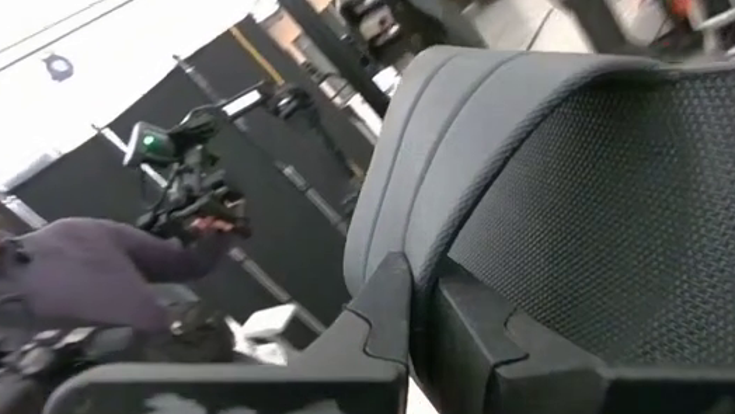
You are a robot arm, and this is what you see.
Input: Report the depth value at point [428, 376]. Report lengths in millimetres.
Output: I'd estimate 92 millimetres.
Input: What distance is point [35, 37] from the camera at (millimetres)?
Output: It's roughly 2067 millimetres from the lens.
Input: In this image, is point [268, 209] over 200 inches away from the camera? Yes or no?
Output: no
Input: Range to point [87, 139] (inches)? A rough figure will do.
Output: The depth is 80 inches.
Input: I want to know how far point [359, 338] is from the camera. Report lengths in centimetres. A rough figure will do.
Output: That's 6 centimetres.
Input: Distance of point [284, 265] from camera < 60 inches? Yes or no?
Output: no
